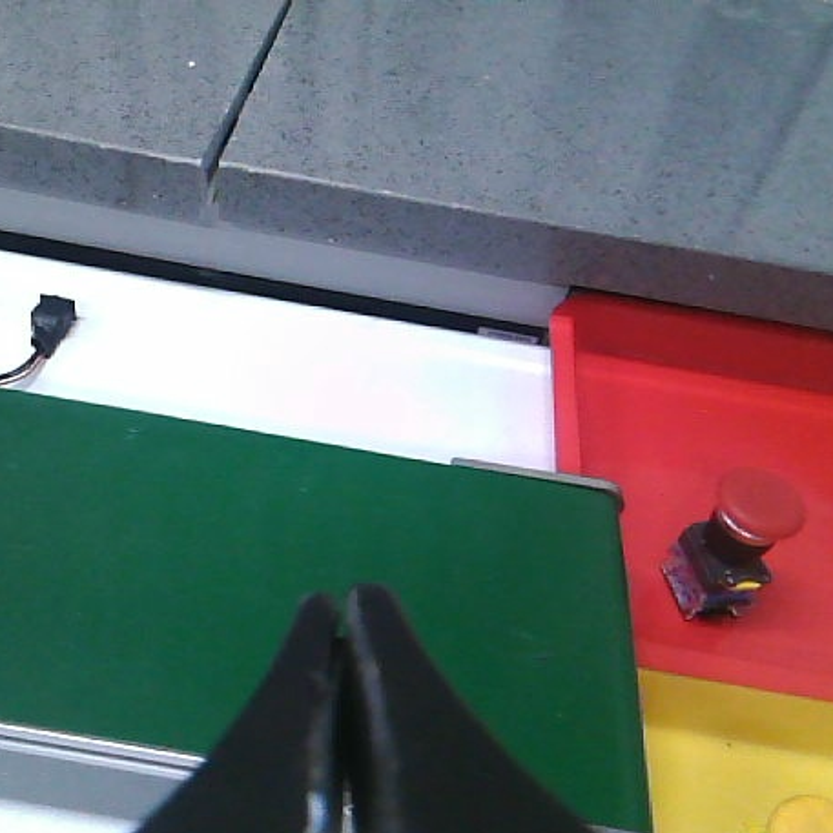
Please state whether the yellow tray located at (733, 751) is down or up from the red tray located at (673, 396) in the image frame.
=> down
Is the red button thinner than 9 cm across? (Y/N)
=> Y
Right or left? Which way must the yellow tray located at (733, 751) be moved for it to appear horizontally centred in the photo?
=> left
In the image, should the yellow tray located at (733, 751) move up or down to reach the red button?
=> up
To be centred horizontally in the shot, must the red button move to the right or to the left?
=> left
